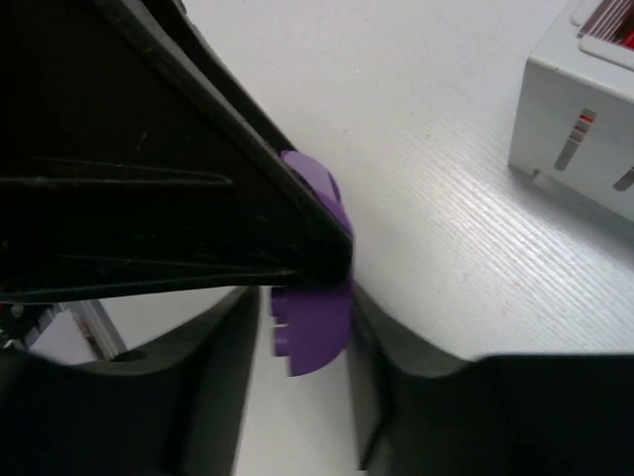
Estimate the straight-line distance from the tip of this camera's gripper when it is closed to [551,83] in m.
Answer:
0.14

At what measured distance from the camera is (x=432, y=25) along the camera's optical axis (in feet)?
1.05

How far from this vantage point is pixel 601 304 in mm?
245

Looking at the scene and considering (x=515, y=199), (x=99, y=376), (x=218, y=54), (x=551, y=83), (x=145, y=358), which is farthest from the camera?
(x=218, y=54)

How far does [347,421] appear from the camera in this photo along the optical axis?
298mm

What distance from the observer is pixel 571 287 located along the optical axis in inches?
9.96

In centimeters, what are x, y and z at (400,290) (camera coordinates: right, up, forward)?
(6.4, -3.5, 29.7)

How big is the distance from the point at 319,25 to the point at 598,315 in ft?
1.08

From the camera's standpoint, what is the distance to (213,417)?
0.08 m

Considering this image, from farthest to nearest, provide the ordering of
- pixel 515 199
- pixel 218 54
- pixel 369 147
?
pixel 218 54 → pixel 369 147 → pixel 515 199

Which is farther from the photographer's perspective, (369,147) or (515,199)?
(369,147)

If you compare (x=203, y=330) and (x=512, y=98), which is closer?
(x=203, y=330)

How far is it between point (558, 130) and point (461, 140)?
0.10 meters

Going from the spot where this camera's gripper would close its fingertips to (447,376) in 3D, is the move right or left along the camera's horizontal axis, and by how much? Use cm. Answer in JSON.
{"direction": "right", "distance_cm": 2.0}

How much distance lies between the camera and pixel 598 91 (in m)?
0.15

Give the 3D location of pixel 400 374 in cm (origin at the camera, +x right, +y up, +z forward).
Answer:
(1.3, -2.1, 6.1)

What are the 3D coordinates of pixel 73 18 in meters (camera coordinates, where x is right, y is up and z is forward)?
(-0.042, 0.039, 0.066)

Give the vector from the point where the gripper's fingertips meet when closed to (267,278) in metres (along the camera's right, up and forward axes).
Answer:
(-0.005, 0.008, -0.056)

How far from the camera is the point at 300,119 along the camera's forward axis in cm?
35.6

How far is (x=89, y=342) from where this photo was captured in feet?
1.39

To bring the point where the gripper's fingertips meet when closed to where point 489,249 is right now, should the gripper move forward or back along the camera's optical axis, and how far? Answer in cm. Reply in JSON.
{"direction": "forward", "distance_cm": 12.7}

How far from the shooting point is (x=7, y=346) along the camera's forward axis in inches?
17.96

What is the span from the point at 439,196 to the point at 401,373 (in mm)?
253

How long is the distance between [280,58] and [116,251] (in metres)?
0.34

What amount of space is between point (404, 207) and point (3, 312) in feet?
1.59

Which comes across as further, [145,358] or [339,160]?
[339,160]

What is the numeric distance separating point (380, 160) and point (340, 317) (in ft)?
0.75
